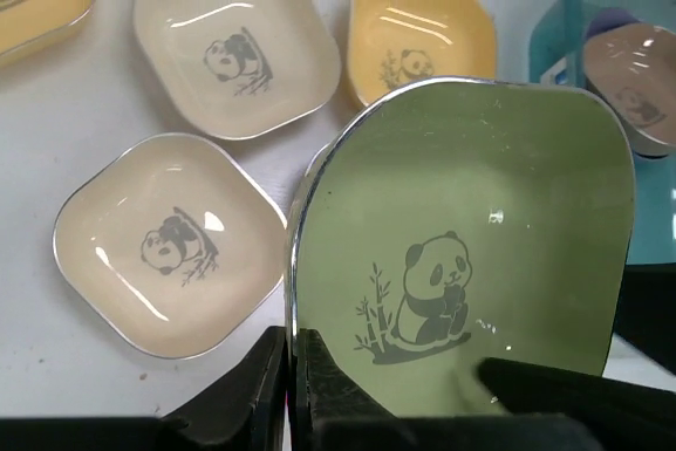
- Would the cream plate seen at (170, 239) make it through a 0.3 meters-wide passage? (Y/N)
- Y
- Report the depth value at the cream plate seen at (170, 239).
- 0.353 meters
